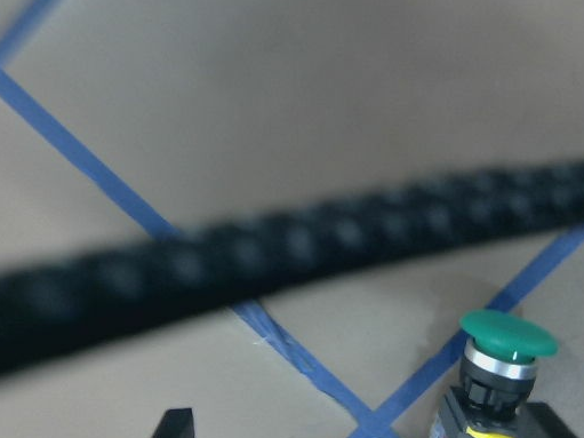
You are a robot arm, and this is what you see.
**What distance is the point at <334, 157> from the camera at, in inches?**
9.1

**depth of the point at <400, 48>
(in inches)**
8.8

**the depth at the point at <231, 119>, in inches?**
9.2

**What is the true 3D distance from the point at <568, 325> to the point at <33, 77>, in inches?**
10.3

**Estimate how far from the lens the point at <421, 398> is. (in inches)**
9.5

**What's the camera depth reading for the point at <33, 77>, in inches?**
9.4

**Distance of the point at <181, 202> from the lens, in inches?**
9.4

